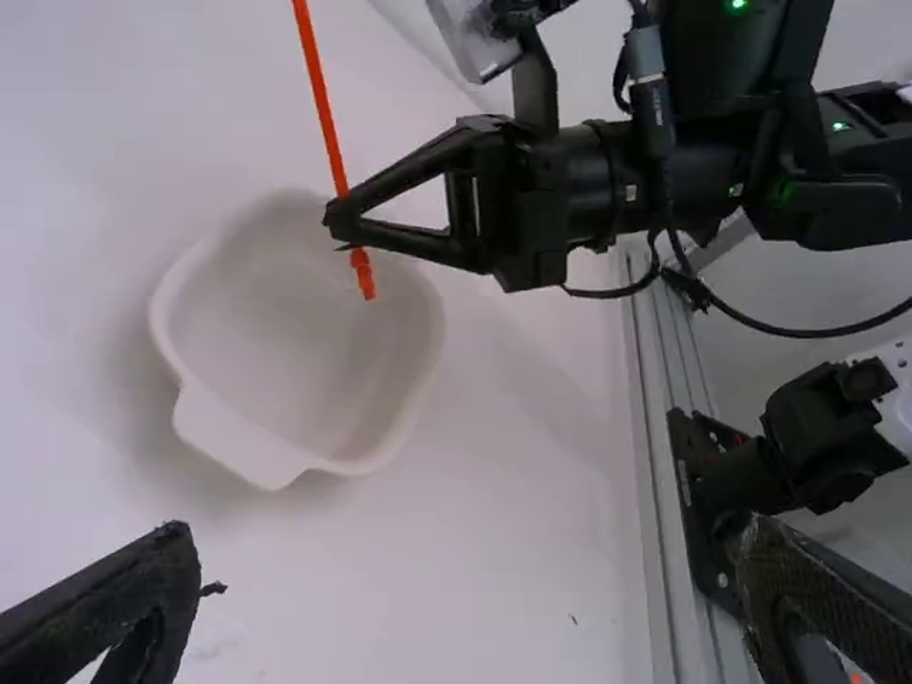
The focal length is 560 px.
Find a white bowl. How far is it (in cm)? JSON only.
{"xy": [302, 376], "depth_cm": 32.9}
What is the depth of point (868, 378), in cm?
39.4
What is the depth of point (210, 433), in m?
0.23
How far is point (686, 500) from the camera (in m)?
0.48
